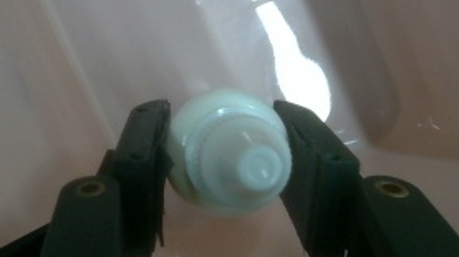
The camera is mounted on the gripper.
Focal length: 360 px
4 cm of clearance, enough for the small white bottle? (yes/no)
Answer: Yes.
